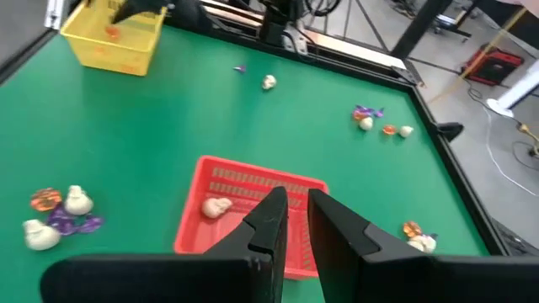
Query: For the next grasp on the red tray located at (244, 198), shift left or shift right? Reply in plain English.
Result: I'm going with left.
Query: What translation of the gripper, in its own frame, lands the fingertips on the white trinket located at (217, 207)? Reply in plain English.
Result: 2.9 inches to the left, 4.4 inches down and 6.8 inches forward, relative to the hand.
Query: How far ahead of the fingertips is the red tray located at (244, 198), measured along the gripper's pointing direction? Reply in plain English.
Result: I'd say 8.0 inches.
